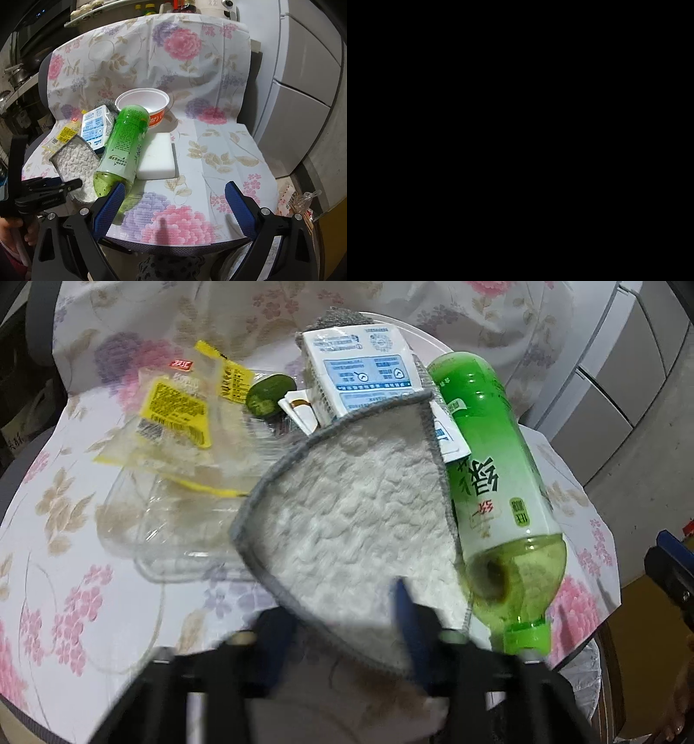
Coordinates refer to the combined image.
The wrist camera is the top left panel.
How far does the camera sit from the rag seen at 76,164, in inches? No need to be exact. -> I'd say 8 inches.
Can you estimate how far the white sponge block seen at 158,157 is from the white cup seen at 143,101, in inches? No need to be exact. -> 9 inches or so.
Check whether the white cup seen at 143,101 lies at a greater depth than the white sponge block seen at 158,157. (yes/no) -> yes
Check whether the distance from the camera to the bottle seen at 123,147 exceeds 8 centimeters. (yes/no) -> yes
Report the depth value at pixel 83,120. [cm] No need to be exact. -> Looks like 24 centimeters.
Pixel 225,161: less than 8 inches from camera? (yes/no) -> no
